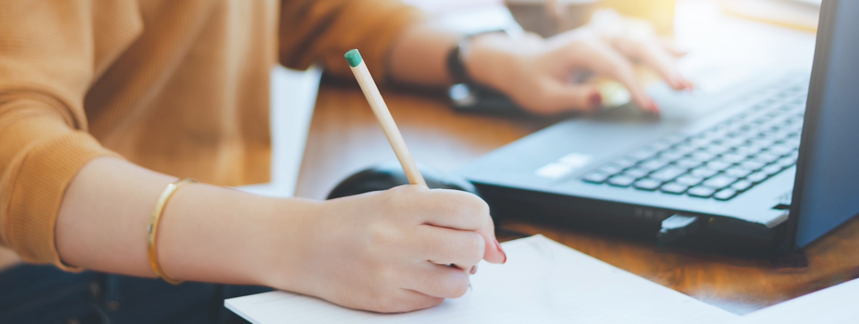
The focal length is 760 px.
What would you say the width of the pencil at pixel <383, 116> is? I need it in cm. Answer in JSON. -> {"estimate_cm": 0.7}
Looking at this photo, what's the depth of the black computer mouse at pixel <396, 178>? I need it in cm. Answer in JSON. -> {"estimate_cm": 45.9}
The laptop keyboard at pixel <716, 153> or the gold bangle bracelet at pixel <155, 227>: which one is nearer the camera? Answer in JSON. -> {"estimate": "gold bangle bracelet"}
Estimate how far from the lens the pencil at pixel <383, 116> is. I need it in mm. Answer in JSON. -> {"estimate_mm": 381}
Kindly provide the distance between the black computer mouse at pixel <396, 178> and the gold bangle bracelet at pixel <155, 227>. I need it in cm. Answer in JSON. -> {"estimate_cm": 14.1}
